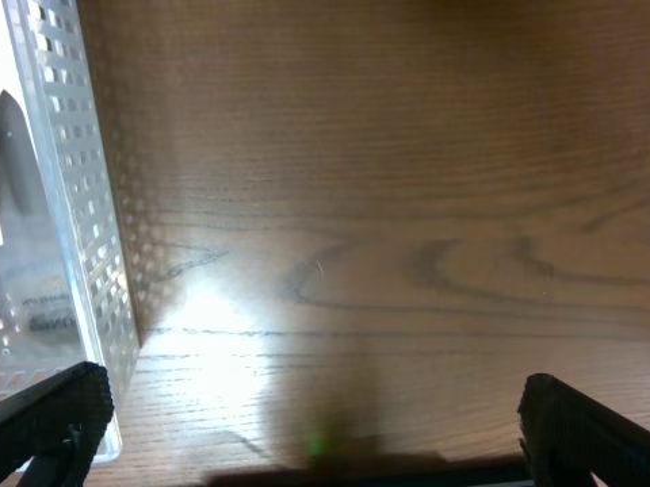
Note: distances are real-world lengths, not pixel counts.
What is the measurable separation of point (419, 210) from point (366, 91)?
0.088m

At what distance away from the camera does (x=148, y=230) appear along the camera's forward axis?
11.31 inches

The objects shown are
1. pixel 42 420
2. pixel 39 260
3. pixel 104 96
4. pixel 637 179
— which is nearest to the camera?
pixel 42 420

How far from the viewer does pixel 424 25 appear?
273 millimetres

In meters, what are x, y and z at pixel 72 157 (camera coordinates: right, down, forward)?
(-0.125, -0.043, 0.212)

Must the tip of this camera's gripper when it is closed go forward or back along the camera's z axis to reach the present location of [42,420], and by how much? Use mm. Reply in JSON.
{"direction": "back", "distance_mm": 22}

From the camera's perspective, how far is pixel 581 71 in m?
0.294

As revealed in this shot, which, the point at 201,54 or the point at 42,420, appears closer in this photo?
the point at 42,420

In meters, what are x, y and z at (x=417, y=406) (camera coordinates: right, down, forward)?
(0.075, 0.132, 0.357)

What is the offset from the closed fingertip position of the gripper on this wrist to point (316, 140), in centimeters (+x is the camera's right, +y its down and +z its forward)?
(-0.3, -10.1, 19.0)

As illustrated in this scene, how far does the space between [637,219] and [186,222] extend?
0.328 m

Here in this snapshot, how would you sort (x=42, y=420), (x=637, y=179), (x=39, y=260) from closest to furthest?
(x=42, y=420) < (x=39, y=260) < (x=637, y=179)

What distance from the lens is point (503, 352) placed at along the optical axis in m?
0.352

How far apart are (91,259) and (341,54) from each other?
0.615 feet

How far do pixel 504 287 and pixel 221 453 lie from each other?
0.256 metres

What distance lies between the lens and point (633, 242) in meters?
0.338

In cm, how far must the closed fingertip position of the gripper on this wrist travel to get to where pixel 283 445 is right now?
28.9

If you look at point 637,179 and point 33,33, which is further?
point 637,179

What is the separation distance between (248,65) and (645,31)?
260mm

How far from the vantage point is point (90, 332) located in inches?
8.21

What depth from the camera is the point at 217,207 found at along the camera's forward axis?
0.289 meters

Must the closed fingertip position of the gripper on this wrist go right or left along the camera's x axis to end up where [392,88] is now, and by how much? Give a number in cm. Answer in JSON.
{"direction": "right", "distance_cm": 4.6}

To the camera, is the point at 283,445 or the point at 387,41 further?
the point at 283,445

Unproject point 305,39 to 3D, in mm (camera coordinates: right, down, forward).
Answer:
(-12, -124, 266)

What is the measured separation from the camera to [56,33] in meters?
0.211

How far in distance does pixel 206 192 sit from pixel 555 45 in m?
0.246

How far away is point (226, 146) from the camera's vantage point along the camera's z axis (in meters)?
0.278
